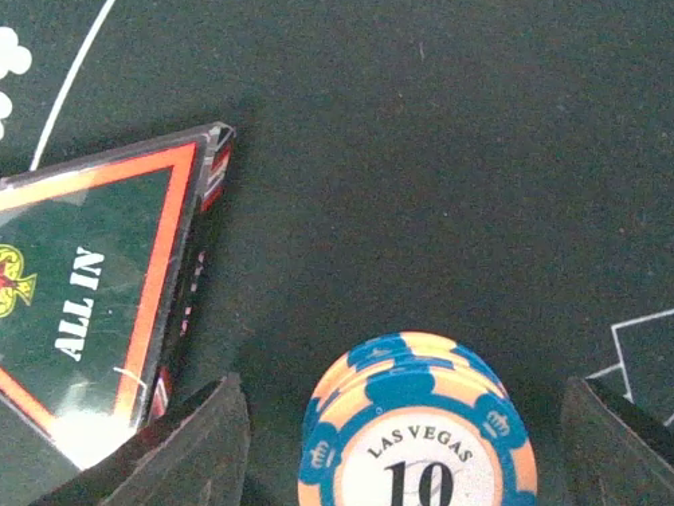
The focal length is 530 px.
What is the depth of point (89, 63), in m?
0.094
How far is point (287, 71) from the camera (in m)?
0.095
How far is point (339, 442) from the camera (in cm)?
8.6
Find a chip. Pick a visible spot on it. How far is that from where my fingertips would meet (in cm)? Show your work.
Where the fingertips would meet: pixel (404, 405), depth ≈ 9.6 cm
Chip: pixel (419, 455), depth ≈ 8.5 cm
Ahead = object depth − fingertip depth = 8.5 − 9.6 = -1.1 cm
Right of the fingertips ≈ 0.2 cm
Down from the fingertips ≈ 0.5 cm
Distance = √(ahead² + right² + down²) = √((-1.1)² + 0.2² + 0.5²) = 1.2 cm
